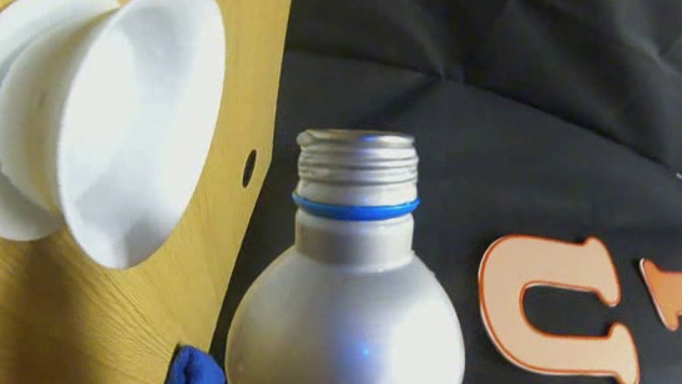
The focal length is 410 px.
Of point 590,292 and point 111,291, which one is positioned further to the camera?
point 590,292

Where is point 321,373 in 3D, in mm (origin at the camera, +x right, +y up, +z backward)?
(-4, -42, -74)

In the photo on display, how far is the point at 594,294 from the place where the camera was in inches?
21.06

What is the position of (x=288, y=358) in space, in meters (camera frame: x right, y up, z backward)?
(-0.011, -0.039, -0.076)

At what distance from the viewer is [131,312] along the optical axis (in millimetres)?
215

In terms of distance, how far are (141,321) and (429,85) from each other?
652 mm

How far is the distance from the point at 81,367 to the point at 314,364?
0.158 m

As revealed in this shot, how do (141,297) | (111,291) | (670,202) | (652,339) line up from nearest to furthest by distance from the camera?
(111,291), (141,297), (652,339), (670,202)

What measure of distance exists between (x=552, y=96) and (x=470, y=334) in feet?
1.854

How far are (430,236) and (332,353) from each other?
51.6cm

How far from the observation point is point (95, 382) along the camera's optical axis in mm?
164

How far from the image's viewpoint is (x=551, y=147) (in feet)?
2.268

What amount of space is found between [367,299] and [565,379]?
21.32 inches

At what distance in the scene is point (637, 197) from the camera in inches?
26.85

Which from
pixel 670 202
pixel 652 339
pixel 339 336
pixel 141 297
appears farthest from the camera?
pixel 670 202

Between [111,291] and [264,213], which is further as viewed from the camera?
[264,213]

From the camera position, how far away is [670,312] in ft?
1.742

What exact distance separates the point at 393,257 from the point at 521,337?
19.81 inches

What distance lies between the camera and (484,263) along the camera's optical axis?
1.811ft

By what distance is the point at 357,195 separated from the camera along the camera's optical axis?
0.082 metres

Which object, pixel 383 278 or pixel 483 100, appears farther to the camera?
pixel 483 100

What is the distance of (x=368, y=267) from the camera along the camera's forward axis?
85 mm

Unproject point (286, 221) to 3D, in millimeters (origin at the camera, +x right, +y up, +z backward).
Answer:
(-83, -49, -593)
